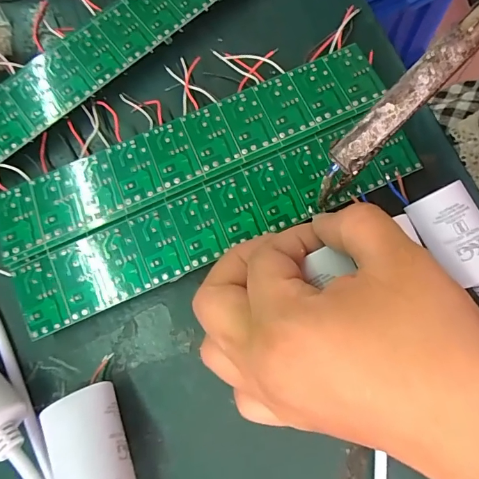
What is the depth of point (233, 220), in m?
0.18
